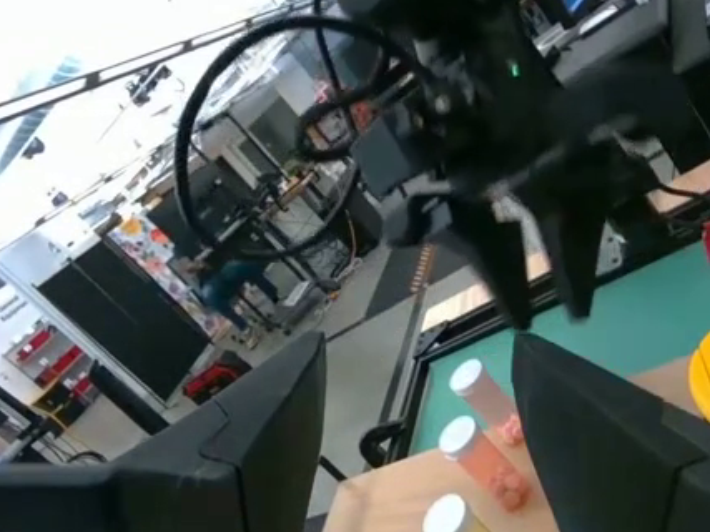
distance from camera to pixel (170, 381) (meters) = 4.63
spatial distance pixel (383, 280) to pixel (170, 381) (meters) = 2.07
depth of pixel (88, 50) (meters) = 3.90
